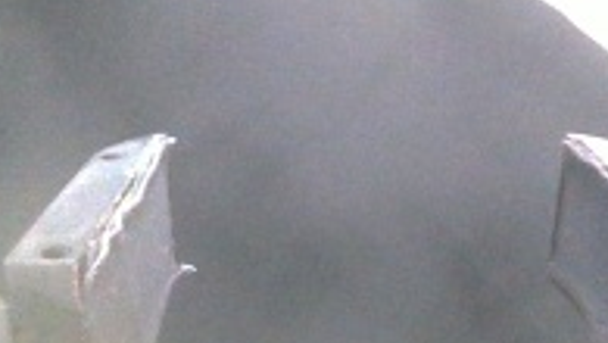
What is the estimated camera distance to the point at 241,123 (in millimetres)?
186

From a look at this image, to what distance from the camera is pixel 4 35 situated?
0.674ft

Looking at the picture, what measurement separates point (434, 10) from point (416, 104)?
0.035 meters

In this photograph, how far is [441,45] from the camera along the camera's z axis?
0.635 feet

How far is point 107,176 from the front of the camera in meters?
0.087

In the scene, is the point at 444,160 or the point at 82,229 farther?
the point at 444,160

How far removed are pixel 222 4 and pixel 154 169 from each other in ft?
0.410

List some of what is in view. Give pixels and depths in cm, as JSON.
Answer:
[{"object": "cloth", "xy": [304, 113], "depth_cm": 18.4}]

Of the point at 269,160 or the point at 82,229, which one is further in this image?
the point at 269,160

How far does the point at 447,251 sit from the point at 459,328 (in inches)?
0.77

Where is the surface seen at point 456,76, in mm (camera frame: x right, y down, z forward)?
(43, -27, 188)

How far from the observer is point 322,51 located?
194 mm

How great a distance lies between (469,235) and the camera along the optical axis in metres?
0.165

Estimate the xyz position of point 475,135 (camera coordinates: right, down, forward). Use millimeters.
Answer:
(45, -10, 179)

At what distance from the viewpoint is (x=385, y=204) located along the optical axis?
0.169 metres

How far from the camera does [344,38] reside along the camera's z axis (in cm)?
19.6

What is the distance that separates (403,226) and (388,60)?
5.1 centimetres
